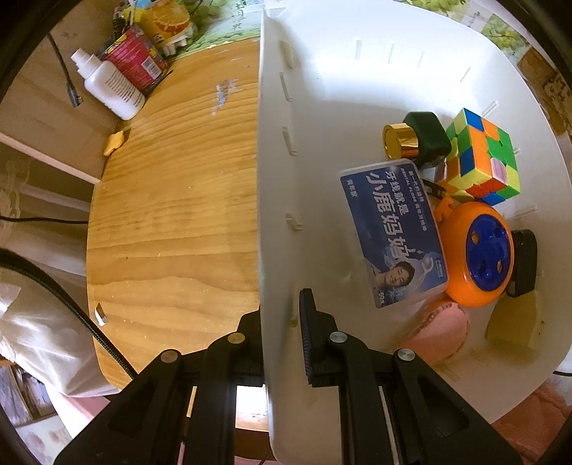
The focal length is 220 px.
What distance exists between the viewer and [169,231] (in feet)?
0.835

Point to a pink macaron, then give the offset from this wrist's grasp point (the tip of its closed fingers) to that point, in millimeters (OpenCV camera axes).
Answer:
[443,329], offset (166, 60, 42)

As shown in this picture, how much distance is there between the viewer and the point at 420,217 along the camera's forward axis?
16.7 cm

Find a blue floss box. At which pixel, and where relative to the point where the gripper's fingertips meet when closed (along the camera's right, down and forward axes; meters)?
(393, 233), offset (0.090, -0.040, 0.038)

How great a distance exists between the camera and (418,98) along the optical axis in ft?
0.757

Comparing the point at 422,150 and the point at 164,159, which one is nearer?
the point at 422,150

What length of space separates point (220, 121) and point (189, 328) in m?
0.278

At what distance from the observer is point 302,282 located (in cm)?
21.8

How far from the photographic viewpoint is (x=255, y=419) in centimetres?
20.6

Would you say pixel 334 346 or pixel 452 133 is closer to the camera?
pixel 334 346

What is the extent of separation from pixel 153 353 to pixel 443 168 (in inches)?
17.37

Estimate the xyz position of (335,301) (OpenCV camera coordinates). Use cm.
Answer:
(5.0, 6.3, 21.3)

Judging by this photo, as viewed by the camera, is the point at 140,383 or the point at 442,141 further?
the point at 442,141

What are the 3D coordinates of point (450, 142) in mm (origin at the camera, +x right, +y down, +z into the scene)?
(174, -103, 168)

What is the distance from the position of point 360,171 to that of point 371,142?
0.087m

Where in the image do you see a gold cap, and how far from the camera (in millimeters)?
(401,142), 182 millimeters

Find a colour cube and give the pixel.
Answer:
[483,157]

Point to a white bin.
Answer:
[272, 186]

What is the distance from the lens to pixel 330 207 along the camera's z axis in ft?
0.749

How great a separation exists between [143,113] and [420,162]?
1.490 ft

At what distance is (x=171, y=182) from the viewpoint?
0.866 feet

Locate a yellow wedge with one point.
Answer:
(518, 322)

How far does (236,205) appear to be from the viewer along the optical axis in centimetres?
24.7
